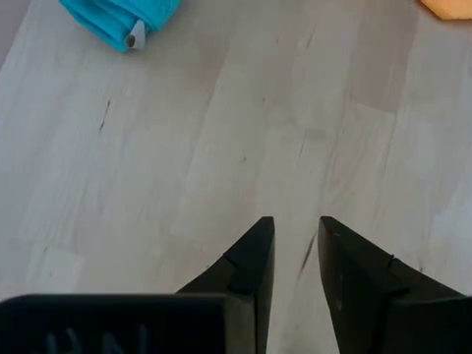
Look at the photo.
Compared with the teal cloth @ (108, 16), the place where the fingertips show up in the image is lower.
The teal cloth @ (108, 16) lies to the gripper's left.
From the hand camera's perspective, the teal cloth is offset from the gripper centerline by 8.6 centimeters up.
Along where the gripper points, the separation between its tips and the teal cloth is 13.7 centimeters.
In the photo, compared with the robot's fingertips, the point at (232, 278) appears lower.
